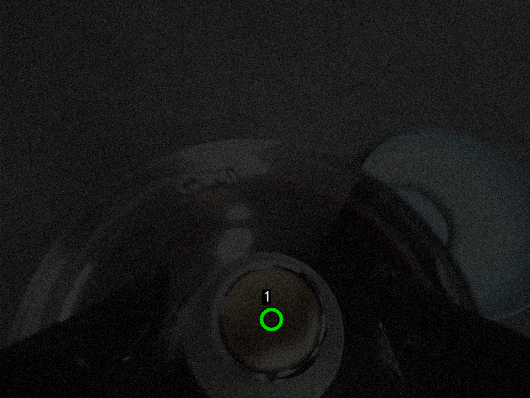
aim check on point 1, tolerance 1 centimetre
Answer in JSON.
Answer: {"estimate": false}
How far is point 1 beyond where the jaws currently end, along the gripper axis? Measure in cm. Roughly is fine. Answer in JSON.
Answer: {"estimate_cm": 1}
